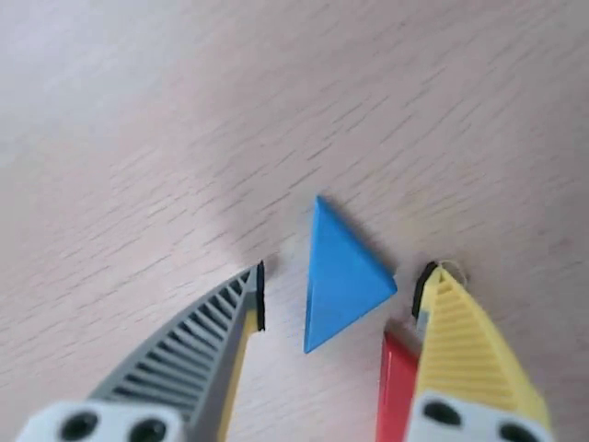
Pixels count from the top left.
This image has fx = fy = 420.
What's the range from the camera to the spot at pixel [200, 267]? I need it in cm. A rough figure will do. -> 12 centimeters
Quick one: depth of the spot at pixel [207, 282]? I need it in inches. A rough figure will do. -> 5 inches
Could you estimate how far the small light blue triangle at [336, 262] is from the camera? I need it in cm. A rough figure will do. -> 11 centimeters
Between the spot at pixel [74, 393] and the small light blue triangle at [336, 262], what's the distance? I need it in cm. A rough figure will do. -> 10 centimeters
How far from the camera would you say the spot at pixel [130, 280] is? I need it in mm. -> 120 millimeters
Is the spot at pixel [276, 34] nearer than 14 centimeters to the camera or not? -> yes
